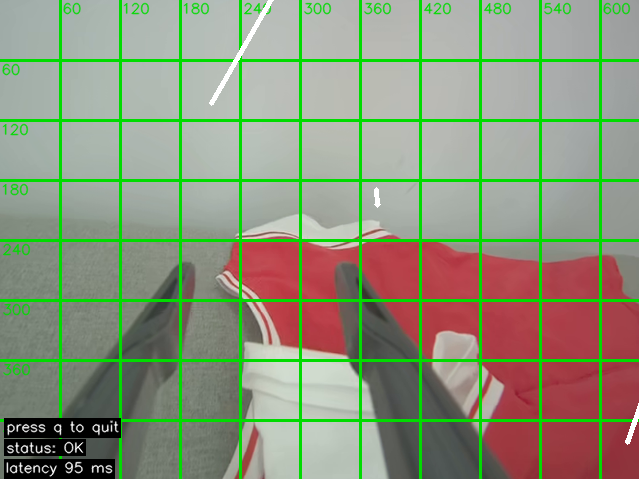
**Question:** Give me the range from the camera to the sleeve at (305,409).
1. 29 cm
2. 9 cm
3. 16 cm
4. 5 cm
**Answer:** 3. 16 cm

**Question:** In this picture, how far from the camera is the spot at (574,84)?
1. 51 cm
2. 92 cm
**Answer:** 1. 51 cm

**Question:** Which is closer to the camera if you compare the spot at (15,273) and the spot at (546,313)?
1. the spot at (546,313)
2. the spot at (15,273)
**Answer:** 2. the spot at (15,273)

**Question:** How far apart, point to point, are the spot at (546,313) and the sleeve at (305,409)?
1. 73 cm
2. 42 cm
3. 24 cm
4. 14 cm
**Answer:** 3. 24 cm

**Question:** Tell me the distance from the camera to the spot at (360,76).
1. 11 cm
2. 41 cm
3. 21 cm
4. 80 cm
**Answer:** 2. 41 cm

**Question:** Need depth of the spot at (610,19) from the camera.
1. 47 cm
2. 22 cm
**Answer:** 1. 47 cm

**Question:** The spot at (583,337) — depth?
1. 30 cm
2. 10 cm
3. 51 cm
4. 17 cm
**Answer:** 1. 30 cm

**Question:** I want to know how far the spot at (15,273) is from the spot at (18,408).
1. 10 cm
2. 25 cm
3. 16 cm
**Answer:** 1. 10 cm

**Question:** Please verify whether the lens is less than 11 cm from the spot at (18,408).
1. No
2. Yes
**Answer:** 1. No

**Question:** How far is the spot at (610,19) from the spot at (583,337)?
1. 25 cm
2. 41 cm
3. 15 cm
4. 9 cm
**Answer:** 2. 41 cm

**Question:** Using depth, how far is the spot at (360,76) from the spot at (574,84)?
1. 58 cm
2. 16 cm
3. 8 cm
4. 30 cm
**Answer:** 4. 30 cm

